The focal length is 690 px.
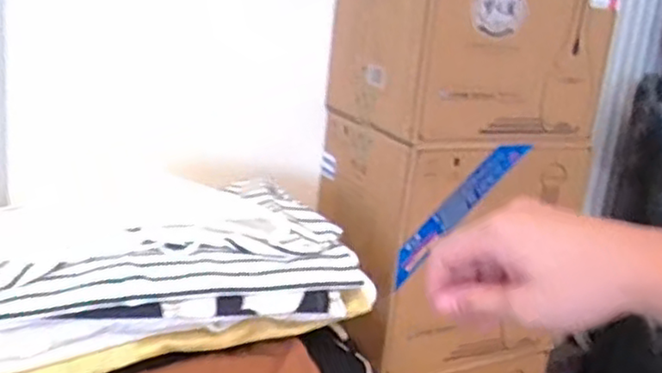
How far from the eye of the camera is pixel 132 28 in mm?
1422

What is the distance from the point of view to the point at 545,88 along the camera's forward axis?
106.0 centimetres

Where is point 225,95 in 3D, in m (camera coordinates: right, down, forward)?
(-0.210, -0.185, 1.395)

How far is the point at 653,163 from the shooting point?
4.469ft

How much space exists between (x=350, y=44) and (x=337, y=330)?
0.452 meters

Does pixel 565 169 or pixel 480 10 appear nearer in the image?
pixel 480 10

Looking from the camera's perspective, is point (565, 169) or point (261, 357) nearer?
point (261, 357)

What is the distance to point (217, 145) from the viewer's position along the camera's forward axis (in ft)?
4.574

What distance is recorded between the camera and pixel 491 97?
101.6cm

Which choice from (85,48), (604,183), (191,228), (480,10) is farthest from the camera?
(604,183)

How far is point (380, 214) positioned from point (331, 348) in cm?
26.8

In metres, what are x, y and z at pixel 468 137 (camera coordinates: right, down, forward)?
(0.206, -0.073, 1.013)

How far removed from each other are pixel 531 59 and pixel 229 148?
62.8 cm

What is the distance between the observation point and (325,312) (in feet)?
2.604

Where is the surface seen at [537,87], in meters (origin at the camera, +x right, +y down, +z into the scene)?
(0.322, -0.154, 1.054)

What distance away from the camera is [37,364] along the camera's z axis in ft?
2.222

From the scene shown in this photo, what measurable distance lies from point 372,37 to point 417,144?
18.2 centimetres

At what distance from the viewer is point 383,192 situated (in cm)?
103.5

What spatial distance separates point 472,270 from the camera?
0.460 meters

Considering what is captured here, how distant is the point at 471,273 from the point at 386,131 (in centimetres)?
56.7

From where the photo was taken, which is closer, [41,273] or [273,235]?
[41,273]

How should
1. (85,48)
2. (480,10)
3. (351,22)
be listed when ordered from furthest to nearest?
1. (85,48)
2. (351,22)
3. (480,10)

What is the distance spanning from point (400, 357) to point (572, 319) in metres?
0.820
